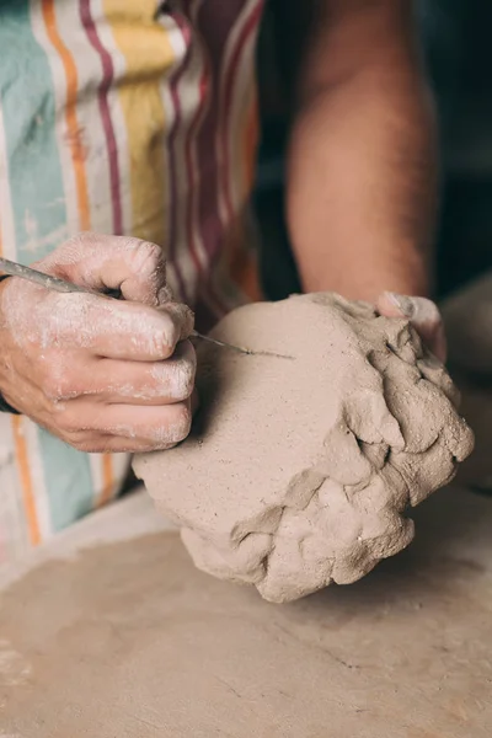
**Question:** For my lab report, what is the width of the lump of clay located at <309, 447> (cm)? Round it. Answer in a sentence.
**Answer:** The width of the lump of clay located at <309, 447> is 15 cm.

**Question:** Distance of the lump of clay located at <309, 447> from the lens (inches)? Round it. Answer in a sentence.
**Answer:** In this image, the depth of the lump of clay located at <309, 447> is roughly 25 in.

